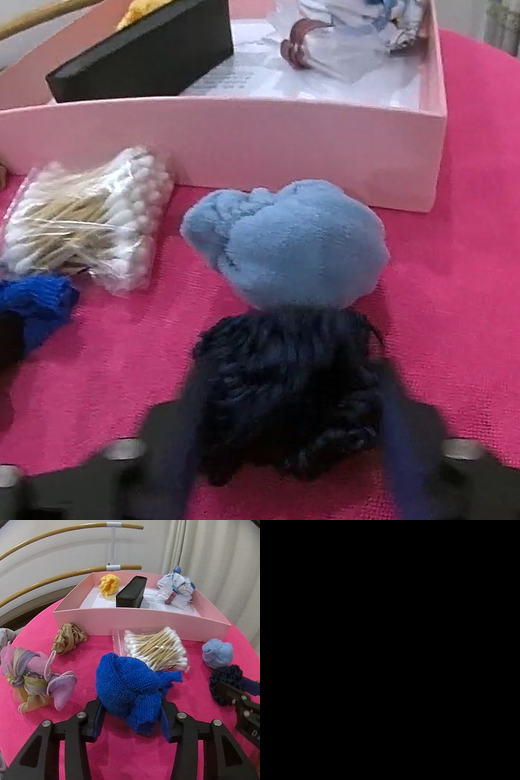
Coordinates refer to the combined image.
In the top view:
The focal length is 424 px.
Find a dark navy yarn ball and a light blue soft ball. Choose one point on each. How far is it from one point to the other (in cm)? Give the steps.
Dark navy yarn ball: at (295, 391), depth: about 9.7 cm
Light blue soft ball: at (295, 248), depth: about 11.3 cm
Gap in the image plane: about 3.4 cm
Depth gap = 11.3 - 9.7 = 1.6 cm
Straight-line distance = sqrt(gap in the image plane^2 + depth gap^2) = sqrt(3.4^2 + 1.6^2) = 3.8 cm
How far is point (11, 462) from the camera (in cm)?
10.8
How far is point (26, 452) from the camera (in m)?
0.111
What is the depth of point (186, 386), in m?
0.098
